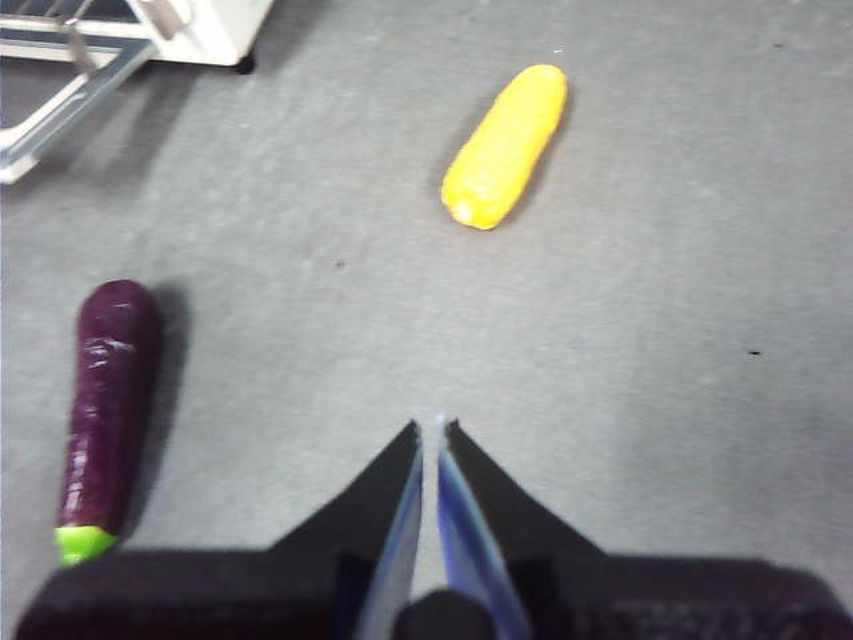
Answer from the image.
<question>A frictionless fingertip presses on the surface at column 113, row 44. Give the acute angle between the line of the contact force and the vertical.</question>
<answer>1 degree.</answer>
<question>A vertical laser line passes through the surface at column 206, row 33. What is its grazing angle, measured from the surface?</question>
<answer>3 degrees.</answer>
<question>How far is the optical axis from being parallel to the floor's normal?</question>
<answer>27 degrees.</answer>
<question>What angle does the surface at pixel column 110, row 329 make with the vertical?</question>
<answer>71 degrees.</answer>
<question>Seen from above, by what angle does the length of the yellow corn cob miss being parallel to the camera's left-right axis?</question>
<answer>59 degrees.</answer>
